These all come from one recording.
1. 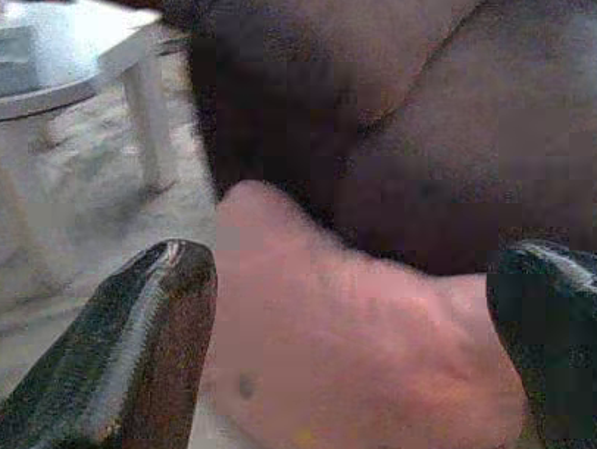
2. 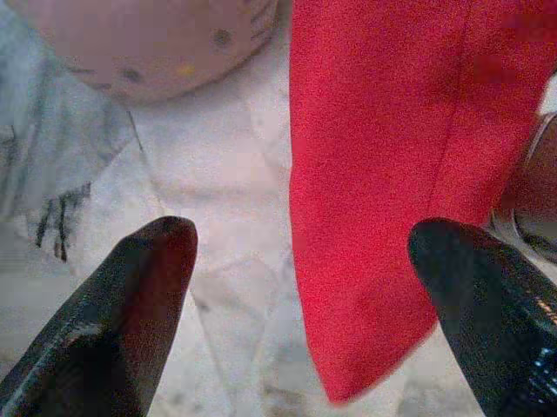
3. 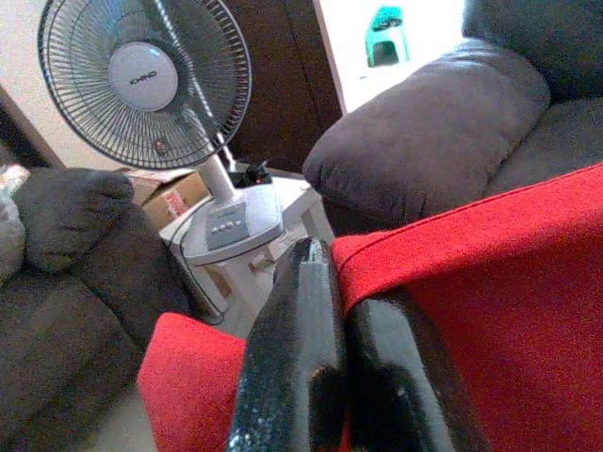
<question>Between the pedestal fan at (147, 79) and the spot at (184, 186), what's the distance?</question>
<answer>556 millimetres</answer>
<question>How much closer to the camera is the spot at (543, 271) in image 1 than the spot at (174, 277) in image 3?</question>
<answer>982 millimetres</answer>
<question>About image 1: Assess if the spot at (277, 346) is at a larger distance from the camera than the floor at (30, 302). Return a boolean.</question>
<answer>false</answer>
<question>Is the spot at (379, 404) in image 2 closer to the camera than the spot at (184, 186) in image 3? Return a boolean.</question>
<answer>true</answer>
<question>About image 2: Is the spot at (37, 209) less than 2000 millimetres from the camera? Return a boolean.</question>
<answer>true</answer>
